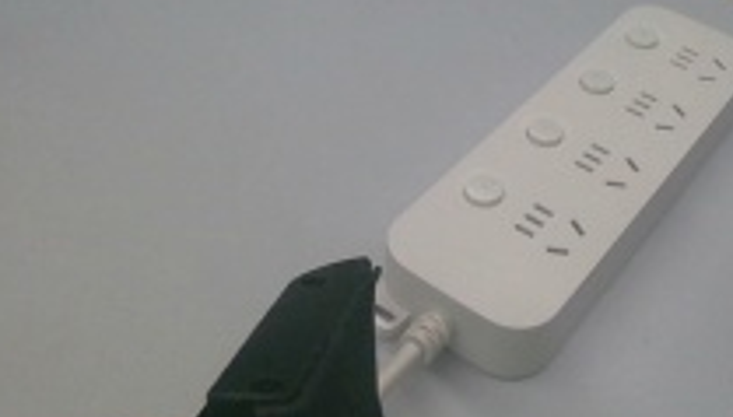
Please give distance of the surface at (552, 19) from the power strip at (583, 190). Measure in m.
0.166 m

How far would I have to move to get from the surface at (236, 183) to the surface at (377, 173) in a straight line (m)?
0.058 m

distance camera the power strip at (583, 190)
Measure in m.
0.278 m

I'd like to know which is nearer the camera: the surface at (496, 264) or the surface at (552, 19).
The surface at (496, 264)

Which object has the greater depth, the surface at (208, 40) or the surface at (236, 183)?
The surface at (208, 40)

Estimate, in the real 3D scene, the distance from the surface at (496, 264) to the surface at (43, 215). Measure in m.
0.181 m

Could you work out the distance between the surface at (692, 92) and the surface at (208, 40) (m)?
0.234 m

